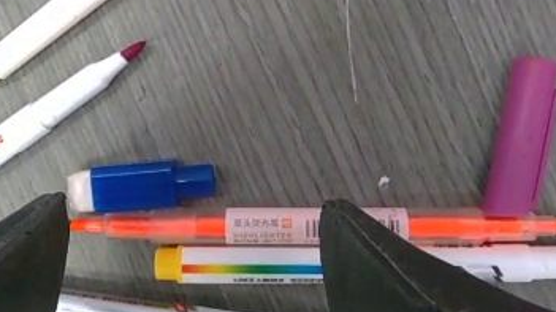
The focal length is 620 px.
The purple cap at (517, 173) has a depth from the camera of 15.8 centimeters.
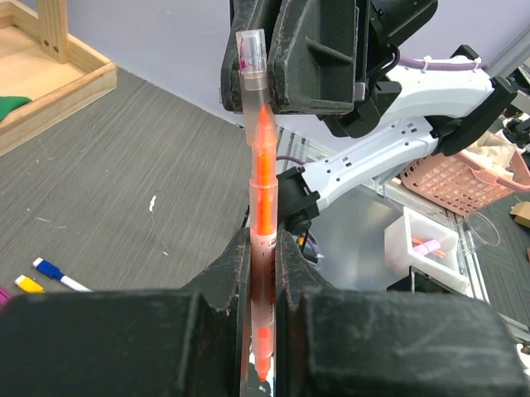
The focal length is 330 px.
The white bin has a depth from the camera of 68.0 centimeters.
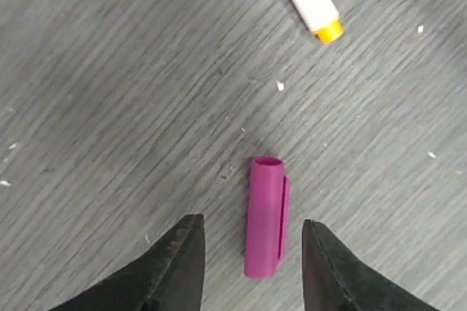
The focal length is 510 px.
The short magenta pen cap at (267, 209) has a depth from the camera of 17.0 centimeters.
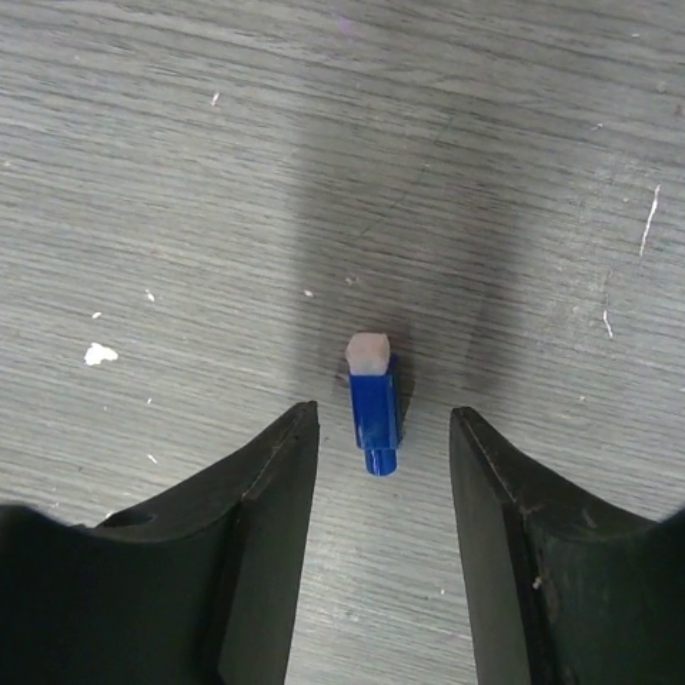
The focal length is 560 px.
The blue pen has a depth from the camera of 14.2 centimeters.
